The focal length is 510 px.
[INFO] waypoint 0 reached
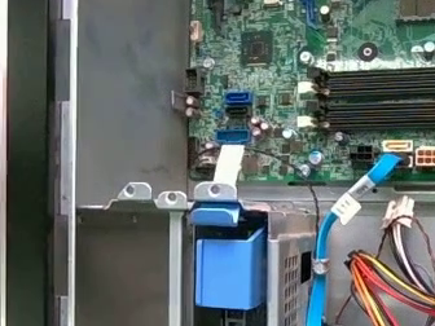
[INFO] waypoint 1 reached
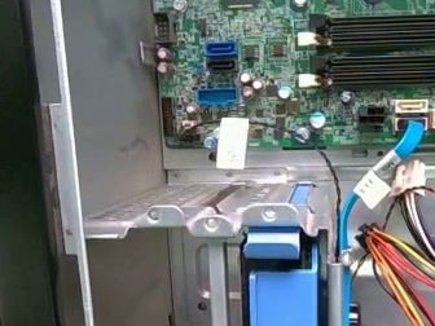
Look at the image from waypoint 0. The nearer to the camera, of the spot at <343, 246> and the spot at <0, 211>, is the spot at <343, 246>.
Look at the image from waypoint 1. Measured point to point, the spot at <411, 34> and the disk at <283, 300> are 18.0 cm apart.
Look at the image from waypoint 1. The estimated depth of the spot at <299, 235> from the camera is 15.6 cm.
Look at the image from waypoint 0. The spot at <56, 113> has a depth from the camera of 21.2 cm.
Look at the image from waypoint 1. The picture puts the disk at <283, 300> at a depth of 15.6 cm.
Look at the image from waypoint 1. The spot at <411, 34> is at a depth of 27.1 cm.
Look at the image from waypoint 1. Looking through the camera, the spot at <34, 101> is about 15.2 cm away.
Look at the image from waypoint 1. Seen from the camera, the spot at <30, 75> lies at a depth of 15.2 cm.
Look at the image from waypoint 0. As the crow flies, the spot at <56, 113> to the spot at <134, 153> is 9.4 cm.
